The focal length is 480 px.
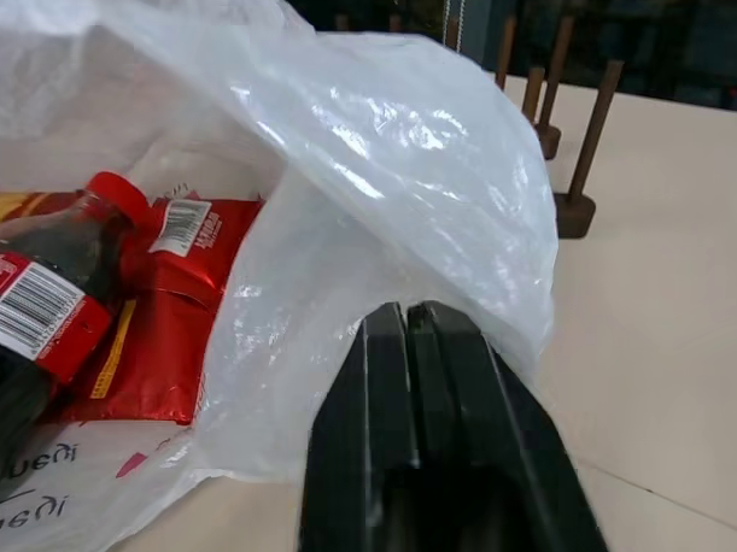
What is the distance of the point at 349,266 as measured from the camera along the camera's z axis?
116 millimetres

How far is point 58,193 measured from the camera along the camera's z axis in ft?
0.738

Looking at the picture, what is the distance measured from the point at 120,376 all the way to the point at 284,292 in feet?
0.318

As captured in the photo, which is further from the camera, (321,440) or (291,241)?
(291,241)

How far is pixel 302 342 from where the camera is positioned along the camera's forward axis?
0.411ft

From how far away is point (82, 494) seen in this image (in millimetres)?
172

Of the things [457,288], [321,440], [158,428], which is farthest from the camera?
[158,428]

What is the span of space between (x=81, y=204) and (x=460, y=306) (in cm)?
17.9

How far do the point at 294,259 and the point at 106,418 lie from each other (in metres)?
0.114

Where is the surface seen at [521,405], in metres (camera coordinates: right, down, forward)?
(0.021, 0.018, 0.065)

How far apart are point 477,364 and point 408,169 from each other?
47 millimetres

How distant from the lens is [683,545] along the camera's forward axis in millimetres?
162

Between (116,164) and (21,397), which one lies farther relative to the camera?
(116,164)

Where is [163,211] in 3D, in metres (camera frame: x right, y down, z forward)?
(-0.101, -0.032, 0.232)

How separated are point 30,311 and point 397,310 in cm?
14.4

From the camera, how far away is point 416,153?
0.101 meters

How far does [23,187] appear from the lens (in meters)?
0.222

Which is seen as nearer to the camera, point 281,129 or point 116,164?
point 281,129

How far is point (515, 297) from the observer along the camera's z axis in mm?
96

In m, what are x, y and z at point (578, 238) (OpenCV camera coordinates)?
(0.127, -0.023, 0.289)

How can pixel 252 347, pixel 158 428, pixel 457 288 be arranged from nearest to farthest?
1. pixel 457 288
2. pixel 252 347
3. pixel 158 428

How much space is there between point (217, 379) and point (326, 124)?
8.2 centimetres

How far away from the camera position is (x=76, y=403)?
17.7cm
